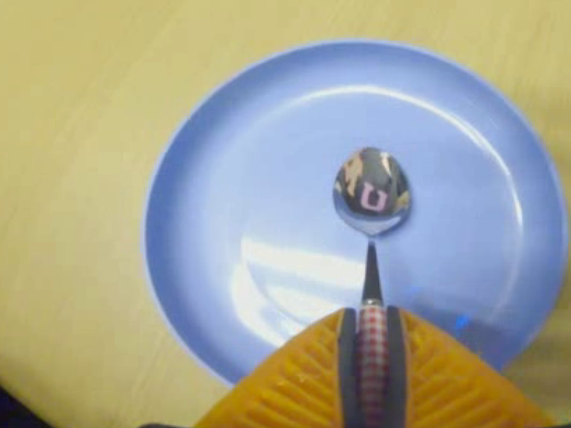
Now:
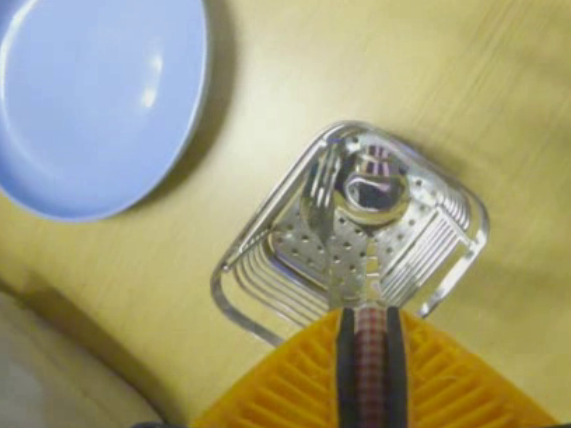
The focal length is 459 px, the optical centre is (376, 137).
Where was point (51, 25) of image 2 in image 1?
[274, 161]
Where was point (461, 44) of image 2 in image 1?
out of view
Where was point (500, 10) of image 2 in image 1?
out of view
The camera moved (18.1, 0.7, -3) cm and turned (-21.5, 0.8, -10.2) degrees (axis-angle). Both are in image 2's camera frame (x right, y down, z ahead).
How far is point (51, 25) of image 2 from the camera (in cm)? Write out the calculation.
Match in image 1: (274, 161)
Lens distortion: too large to triangulate
Depth ~ 26.0 cm
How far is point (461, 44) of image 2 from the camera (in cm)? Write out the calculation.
Match in image 1: out of view, so can't triangulate
Depth ~ 27.0 cm
